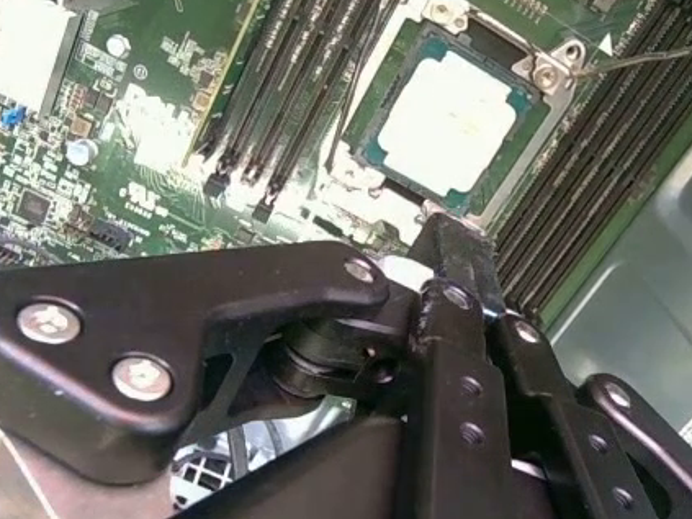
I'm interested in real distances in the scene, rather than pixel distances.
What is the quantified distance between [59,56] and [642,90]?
221mm

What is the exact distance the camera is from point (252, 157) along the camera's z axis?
0.870ft

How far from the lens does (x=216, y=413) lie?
9.9 cm

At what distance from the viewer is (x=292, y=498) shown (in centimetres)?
6.8

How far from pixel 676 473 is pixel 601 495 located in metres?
0.030

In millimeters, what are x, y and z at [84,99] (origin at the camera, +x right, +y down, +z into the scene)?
(-101, -62, 264)

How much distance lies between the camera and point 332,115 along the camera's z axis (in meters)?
0.260

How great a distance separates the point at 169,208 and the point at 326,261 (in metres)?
0.185

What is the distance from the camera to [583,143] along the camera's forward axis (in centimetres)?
25.8

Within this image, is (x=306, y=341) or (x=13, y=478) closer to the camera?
(x=13, y=478)

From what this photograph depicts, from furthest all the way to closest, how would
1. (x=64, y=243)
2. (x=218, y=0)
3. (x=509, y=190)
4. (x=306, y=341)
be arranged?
(x=64, y=243) → (x=509, y=190) → (x=218, y=0) → (x=306, y=341)

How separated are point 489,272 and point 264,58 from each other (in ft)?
0.466

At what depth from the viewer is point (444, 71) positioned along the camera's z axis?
24.2 cm

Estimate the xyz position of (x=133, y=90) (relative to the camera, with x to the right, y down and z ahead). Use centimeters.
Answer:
(-8.2, -6.5, 26.2)

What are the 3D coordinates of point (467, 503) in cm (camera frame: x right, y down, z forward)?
(1.3, 2.6, 6.8)

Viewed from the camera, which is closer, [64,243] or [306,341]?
[306,341]

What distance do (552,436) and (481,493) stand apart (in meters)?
0.027

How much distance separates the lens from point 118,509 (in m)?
0.066

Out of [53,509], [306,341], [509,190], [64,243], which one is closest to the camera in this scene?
[53,509]

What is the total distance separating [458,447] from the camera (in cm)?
7.6

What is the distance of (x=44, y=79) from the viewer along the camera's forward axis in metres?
0.255

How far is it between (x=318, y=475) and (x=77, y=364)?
2.8 cm

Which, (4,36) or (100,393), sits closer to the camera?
(100,393)
